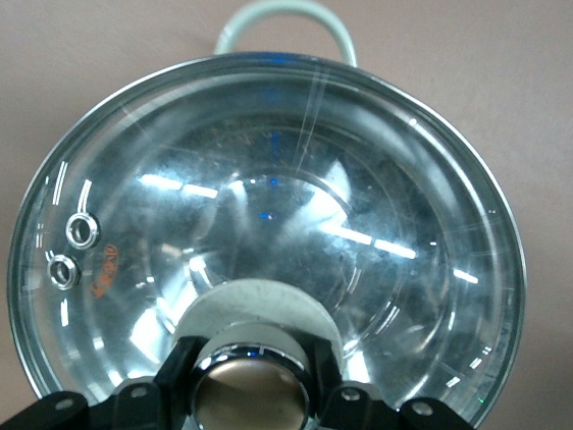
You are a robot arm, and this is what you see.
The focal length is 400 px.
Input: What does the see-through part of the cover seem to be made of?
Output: Clear glass
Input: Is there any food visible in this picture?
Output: No, none visible.
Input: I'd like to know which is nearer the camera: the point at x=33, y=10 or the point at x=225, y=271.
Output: I'd say the point at x=225, y=271.
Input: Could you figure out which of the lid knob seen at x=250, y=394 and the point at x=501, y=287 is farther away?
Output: That's the point at x=501, y=287.
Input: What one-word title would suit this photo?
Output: Cookware
